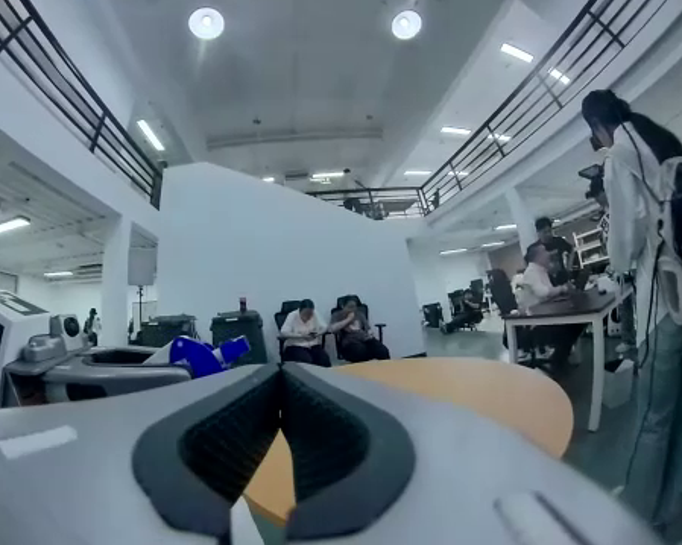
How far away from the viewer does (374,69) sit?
289.8cm

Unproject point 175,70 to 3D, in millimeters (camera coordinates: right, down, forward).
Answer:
(-2212, -2936, 2007)

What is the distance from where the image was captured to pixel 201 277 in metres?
2.28

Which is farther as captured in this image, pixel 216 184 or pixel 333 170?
pixel 333 170

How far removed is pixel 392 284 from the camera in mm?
2884

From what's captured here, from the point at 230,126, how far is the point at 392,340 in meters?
4.46

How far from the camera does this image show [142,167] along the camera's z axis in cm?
206.3

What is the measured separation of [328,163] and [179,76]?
3.52 meters

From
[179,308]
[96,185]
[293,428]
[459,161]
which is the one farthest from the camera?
[459,161]

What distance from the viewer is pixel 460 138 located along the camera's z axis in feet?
13.99

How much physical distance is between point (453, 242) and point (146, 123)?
605.9 centimetres

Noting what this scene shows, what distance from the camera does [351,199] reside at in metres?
4.06

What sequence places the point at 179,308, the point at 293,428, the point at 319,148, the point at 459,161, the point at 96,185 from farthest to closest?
the point at 319,148 > the point at 459,161 > the point at 179,308 > the point at 96,185 > the point at 293,428

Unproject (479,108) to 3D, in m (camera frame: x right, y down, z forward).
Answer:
(2.620, -2.804, 3.397)

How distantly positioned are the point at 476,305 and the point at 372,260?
2.37 meters

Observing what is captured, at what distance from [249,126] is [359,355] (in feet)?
13.92

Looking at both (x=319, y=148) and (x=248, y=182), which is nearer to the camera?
(x=248, y=182)

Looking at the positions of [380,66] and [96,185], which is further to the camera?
[380,66]

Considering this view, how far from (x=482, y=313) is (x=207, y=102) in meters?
5.90

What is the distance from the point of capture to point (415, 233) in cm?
424.6

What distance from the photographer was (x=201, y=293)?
2247 millimetres

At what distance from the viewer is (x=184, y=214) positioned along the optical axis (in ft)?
7.70

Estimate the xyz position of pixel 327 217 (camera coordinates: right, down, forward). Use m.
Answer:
(-0.158, -0.679, 2.813)
